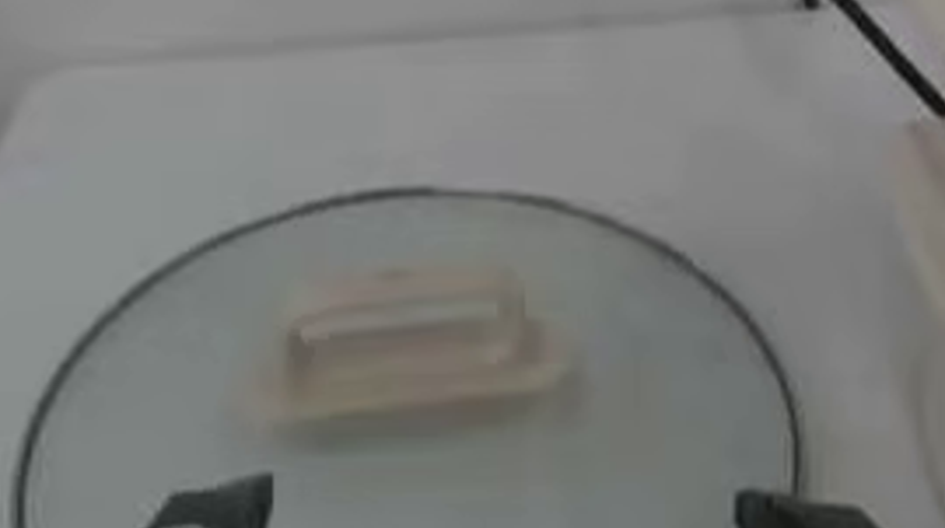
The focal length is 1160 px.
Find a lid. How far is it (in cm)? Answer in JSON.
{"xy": [407, 386], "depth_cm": 40.0}
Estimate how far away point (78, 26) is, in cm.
63.6
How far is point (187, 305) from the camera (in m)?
0.478
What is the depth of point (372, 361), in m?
0.403
